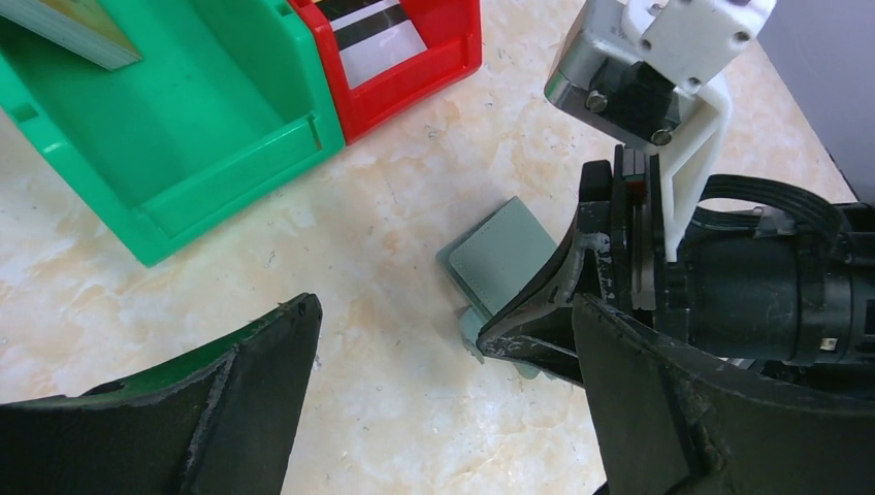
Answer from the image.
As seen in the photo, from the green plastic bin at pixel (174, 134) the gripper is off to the right.
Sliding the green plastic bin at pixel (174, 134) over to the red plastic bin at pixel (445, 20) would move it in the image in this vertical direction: up.
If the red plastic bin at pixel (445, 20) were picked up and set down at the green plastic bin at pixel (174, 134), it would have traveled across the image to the left.
